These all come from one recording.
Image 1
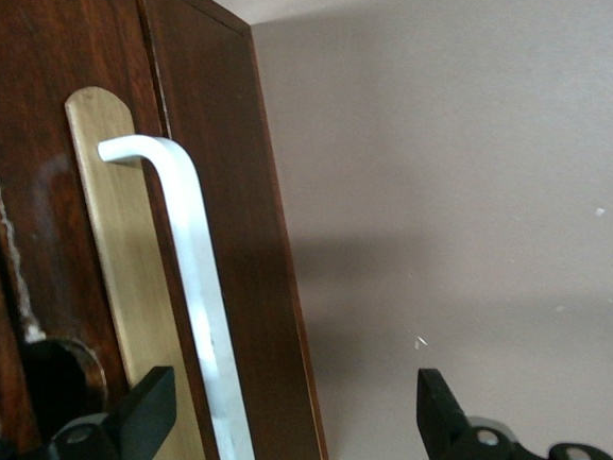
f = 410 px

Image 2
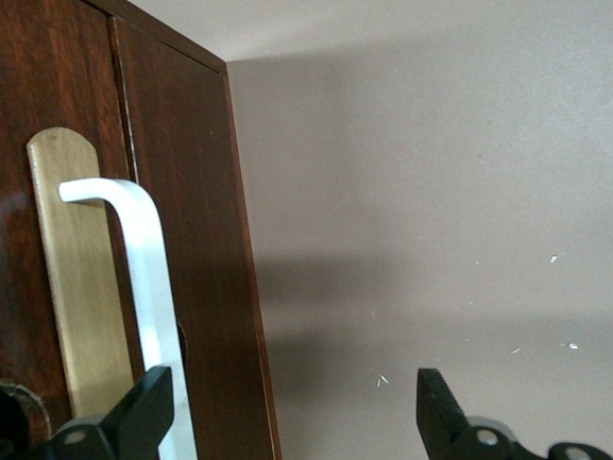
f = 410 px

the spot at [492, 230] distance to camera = 25.3 cm
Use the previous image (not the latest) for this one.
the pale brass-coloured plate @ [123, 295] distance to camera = 15.2 cm
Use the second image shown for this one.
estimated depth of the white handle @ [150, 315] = 14.6 cm
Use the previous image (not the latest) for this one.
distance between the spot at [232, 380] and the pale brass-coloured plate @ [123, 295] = 5.1 cm
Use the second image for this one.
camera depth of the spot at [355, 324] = 28.6 cm
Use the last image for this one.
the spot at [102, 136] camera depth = 17.7 cm
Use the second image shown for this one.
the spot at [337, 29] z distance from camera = 27.3 cm
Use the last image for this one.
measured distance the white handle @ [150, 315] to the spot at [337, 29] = 22.0 cm
